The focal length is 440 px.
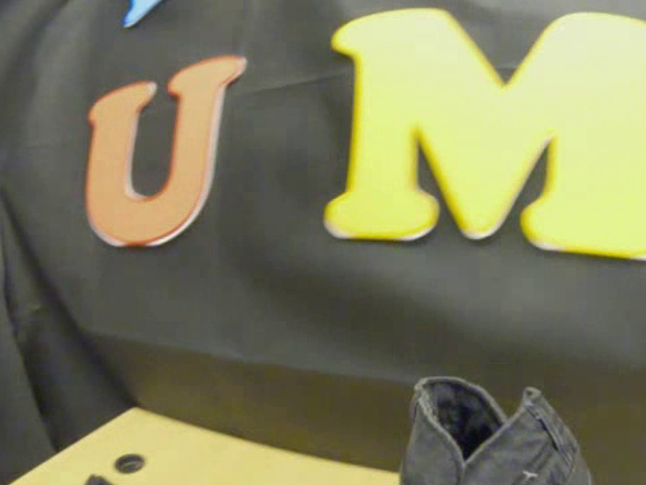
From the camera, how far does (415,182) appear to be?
0.54m

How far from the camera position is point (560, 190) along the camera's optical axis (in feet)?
1.48

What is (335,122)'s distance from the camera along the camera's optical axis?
1.943 ft

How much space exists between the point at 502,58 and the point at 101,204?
73.1 cm

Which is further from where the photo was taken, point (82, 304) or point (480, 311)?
point (82, 304)

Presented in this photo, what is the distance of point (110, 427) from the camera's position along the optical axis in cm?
81.6

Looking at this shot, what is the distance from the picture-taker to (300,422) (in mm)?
668

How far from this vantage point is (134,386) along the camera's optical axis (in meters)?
0.80

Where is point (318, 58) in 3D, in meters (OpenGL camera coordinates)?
(-0.022, 0.319, -0.602)

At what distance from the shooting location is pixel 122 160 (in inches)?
29.77

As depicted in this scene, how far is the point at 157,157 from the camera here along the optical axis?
0.73 meters

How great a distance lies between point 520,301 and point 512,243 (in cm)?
8.3

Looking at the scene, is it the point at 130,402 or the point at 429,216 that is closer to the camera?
the point at 429,216

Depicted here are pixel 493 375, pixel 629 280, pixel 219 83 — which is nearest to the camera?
pixel 629 280

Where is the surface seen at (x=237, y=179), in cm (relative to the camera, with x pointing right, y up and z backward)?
(-13.8, 11.7, -67.5)

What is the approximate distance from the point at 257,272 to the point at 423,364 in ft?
0.98

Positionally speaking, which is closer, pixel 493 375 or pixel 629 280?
pixel 629 280

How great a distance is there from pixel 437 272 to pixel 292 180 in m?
0.26

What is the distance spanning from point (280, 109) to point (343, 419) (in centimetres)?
55.8

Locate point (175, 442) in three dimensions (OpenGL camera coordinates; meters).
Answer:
(-0.314, -0.418, -0.733)

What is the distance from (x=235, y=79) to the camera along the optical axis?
66.5cm

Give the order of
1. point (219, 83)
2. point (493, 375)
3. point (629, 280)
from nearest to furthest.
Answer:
point (629, 280), point (493, 375), point (219, 83)

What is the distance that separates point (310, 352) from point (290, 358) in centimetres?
3.8
